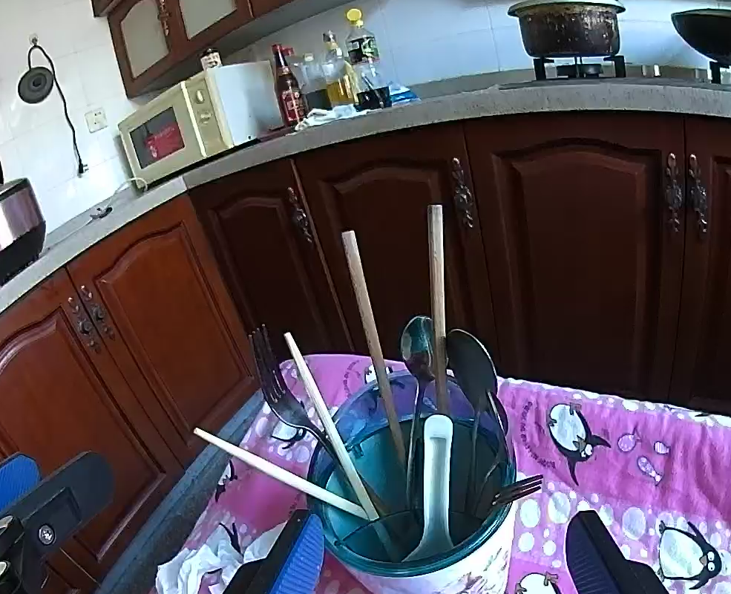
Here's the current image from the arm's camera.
> What's the z-distance of the white ceramic spoon at (433, 483) from the camera? In centimetres, please. Tell me briefly.
Depth: 21.9 centimeters.
> Say whether the utensil holder at (441, 566) sits closer to the lens than pixel (197, 355) does. (yes/no)
yes
> Which of these is closer to the viewer: pixel (101, 450) or pixel (703, 304)? Tell me briefly.
Pixel (703, 304), I think.
> Report the depth difference of pixel (453, 60) with respect to pixel (648, 241). In centimetres, please. Tell me briefly.
About 52.9 centimeters further away.
> What is the depth value of pixel (609, 203)? In centimetres, please. Tell me briefly.
Approximately 73.2 centimeters.
> In this picture, how far from the camera is pixel (297, 93)? In centimetres, please. Tell me briefly.
Estimated at 124.3 centimeters.
> Measure the utensil holder at (441, 566) to pixel (609, 203), straight line. In centimetres, please. Tell me briefly.
The distance is about 74.3 centimeters.
> what is distance between the white ceramic spoon at (433, 483) and pixel (101, 450)
In centimetres, please. Tell me briefly.
approx 105.4 centimeters
